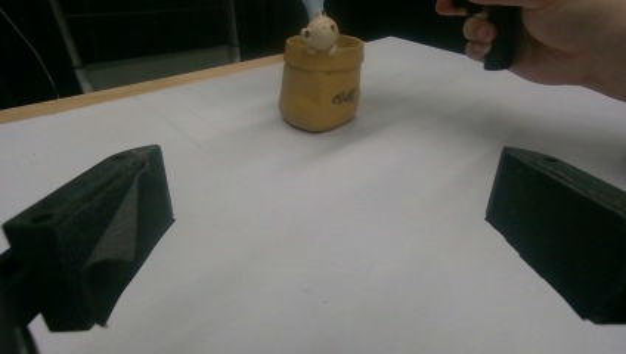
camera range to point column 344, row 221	29.2cm
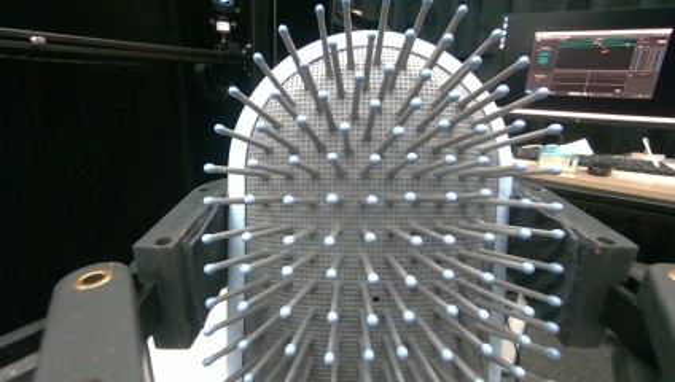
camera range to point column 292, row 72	9.5cm
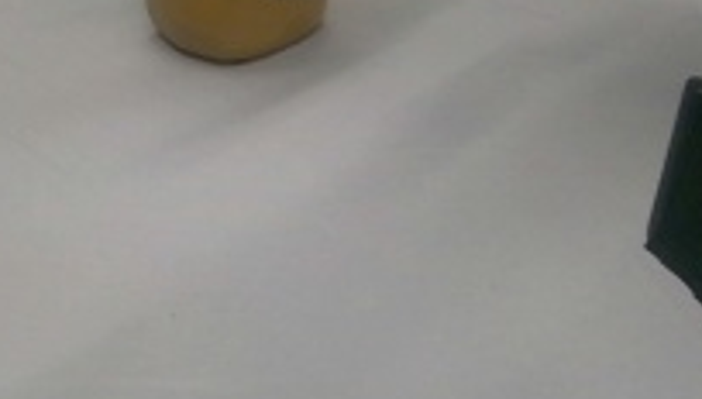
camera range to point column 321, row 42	46.6cm
